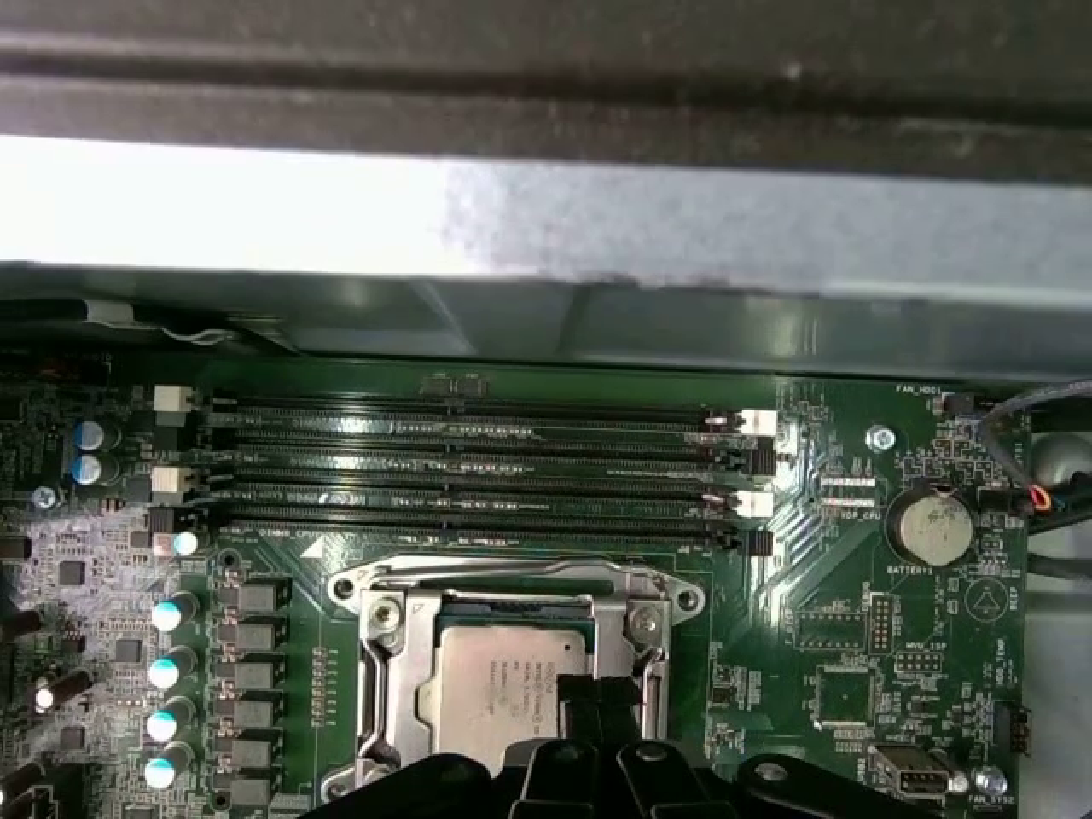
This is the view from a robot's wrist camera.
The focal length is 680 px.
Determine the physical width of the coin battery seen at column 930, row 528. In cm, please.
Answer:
Maybe 2.3 cm.
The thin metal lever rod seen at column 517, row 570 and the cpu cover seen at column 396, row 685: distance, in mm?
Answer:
Looks like 44 mm.
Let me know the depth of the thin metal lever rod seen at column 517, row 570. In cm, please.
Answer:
Close to 18.2 cm.
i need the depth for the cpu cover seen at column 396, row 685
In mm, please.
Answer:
Close to 178 mm.
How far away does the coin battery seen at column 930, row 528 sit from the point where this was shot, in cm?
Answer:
It's about 18.1 cm away.
